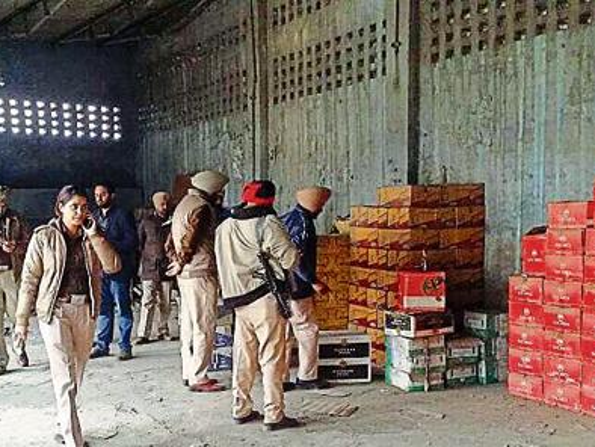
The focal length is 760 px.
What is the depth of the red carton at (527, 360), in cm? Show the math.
Edges: (508, 362), (543, 362)
Physical size ≈ 25.8 cm
Size in pixels = 543 - 508 = 35 px
Distance = focal length · physical size / size in pixels = 760 · 25.8 / 35 = 560.2 cm
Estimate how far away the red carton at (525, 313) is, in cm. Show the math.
Edges: (508, 311), (543, 316)
Physical size ≈ 25.8 cm
Size in pixels = √((543 - 508)² + (316 - 311)²) = 35 px
Distance = focal length · physical size / size in pixels = 760 · 25.8 / 35 = 560.2 cm
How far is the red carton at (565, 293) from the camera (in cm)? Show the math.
Edges: (543, 292), (582, 295)
Physical size ≈ 27.0 cm
Size in pixels = √((582 - 543)² + (295 - 292)²) = 39 px
Distance = focal length · physical size / size in pixels = 760 · 27.0 / 39 = 526.2 cm
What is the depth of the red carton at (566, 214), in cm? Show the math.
Edges: (546, 215), (592, 215)
Physical size ≈ 31.2 cm
Size in pixels = 592 - 546 = 46 px
Distance = focal length · physical size / size in pixels = 760 · 31.2 / 46 = 515.5 cm
